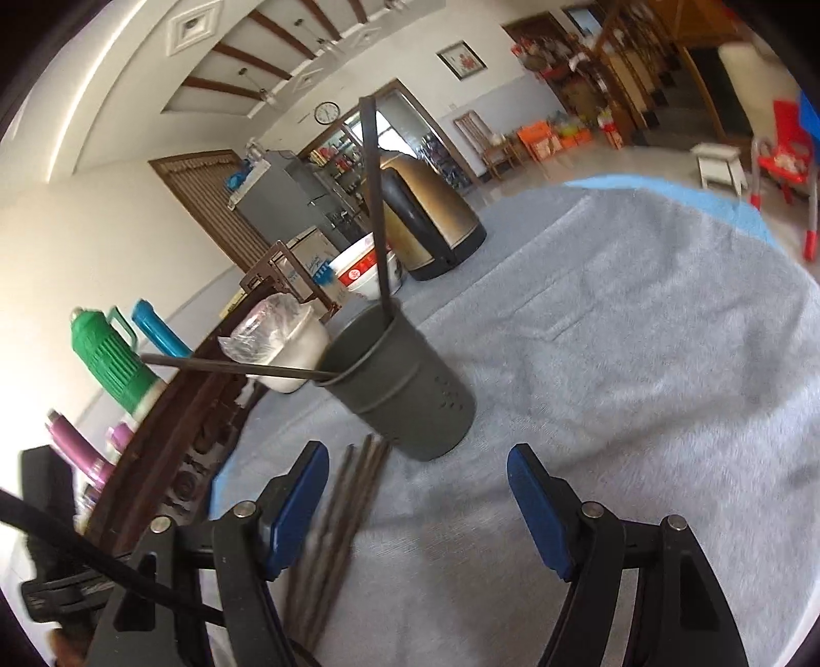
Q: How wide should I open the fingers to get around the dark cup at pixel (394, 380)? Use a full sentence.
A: Side to side, the width of the dark cup at pixel (394, 380) is about 6.7 cm.
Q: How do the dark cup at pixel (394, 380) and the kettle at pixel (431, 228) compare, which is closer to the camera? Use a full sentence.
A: The dark cup at pixel (394, 380) and the kettle at pixel (431, 228) differ in depth, and the closer of them is the dark cup.
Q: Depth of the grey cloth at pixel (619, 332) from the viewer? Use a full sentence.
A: The distance from the camera to the grey cloth at pixel (619, 332) is 19.2 cm.
